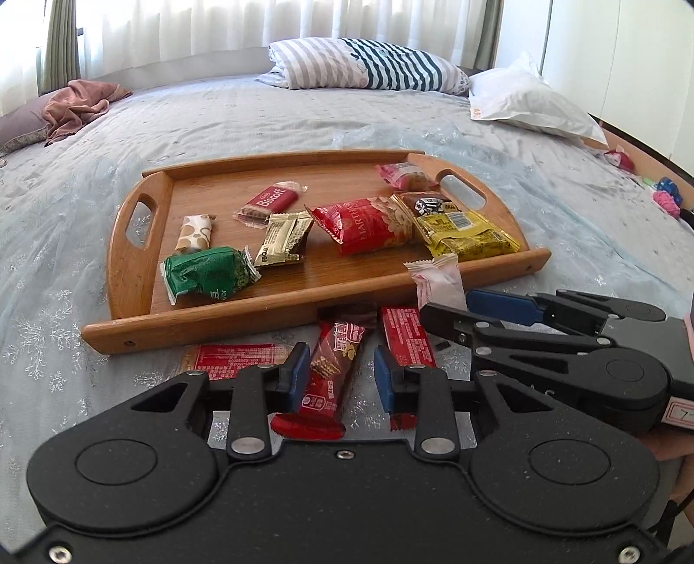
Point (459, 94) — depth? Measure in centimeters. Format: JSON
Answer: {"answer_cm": 127.9}
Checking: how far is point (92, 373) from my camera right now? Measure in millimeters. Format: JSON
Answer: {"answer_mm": 151}
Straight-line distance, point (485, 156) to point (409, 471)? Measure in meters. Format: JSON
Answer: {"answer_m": 0.523}
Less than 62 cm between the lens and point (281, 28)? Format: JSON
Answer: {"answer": false}
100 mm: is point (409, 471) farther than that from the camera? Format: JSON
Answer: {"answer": false}
